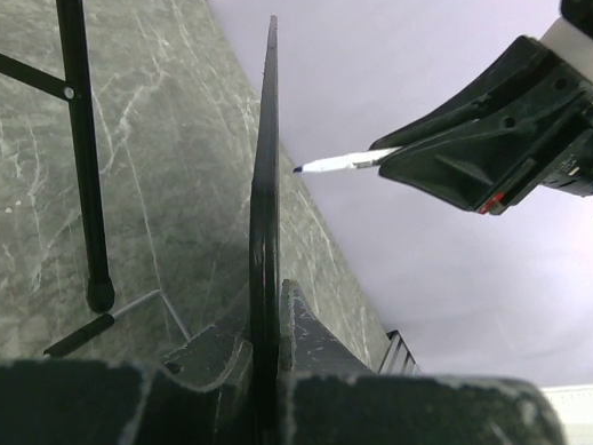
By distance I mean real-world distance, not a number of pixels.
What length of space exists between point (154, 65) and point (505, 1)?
512mm

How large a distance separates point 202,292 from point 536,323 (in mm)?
569

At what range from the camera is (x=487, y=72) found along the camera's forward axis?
0.937ft

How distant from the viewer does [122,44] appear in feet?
1.708

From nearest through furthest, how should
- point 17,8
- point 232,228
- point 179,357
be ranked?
point 179,357, point 17,8, point 232,228

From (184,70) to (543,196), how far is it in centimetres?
56.2

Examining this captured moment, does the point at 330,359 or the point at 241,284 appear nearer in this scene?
the point at 330,359

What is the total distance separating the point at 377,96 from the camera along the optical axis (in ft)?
2.468

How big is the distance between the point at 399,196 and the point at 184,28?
432 mm

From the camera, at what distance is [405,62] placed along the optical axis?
72.7 cm

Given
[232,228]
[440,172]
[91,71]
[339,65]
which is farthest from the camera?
[339,65]

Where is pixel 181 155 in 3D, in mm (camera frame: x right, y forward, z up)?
(-132, 515, 77)

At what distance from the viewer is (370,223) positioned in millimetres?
794

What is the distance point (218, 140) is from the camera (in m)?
0.605

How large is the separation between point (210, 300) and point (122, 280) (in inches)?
4.00

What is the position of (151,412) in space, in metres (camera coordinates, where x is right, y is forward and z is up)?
(-0.012, 0.035, -0.015)

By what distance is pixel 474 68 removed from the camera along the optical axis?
0.692 meters

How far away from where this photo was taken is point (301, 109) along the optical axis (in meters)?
0.804

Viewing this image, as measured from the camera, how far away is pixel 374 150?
275 millimetres

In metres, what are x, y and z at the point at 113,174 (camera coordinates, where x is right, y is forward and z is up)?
(-0.169, 0.413, 0.044)

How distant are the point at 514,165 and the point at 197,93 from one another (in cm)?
45.3

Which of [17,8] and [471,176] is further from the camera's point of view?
[17,8]

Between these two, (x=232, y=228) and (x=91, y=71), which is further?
(x=232, y=228)
